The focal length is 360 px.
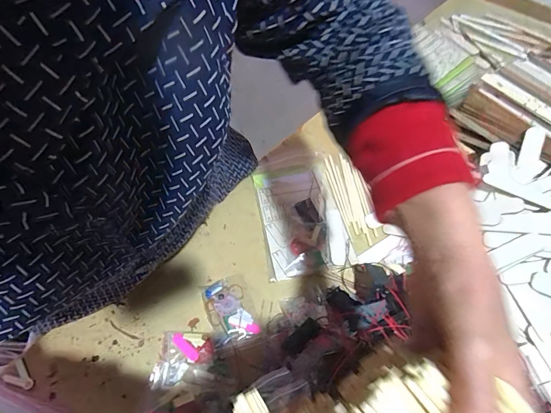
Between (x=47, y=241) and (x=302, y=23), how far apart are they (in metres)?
0.230

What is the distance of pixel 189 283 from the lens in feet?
1.902

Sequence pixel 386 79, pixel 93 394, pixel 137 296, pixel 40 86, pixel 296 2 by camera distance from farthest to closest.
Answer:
pixel 137 296 → pixel 93 394 → pixel 386 79 → pixel 296 2 → pixel 40 86

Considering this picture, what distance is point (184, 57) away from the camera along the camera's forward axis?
0.189m

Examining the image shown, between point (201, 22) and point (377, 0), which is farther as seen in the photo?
point (377, 0)

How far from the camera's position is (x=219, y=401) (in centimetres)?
48.9

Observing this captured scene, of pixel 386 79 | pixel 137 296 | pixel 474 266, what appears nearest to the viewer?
pixel 474 266

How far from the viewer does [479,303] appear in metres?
0.202

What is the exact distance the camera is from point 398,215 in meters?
0.273

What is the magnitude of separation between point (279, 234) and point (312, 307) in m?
0.143

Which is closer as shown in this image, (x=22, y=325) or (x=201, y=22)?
(x=201, y=22)

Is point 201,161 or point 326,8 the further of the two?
point 326,8

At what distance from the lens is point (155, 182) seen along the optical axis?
25.1 centimetres

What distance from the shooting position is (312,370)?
18.48 inches

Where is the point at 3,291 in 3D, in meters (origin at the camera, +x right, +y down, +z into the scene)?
(-0.154, 0.048, 0.202)

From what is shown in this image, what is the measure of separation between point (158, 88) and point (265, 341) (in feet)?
1.369

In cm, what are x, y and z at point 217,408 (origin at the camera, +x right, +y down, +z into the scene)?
(-7.9, 27.3, 48.1)

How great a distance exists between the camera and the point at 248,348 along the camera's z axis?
51.9cm

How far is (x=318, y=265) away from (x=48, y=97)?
493mm

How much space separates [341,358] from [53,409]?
39.6cm

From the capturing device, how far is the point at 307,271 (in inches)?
23.20

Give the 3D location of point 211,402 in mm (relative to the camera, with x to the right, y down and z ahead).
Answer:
(-87, 269, 487)

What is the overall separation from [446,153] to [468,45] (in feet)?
2.522
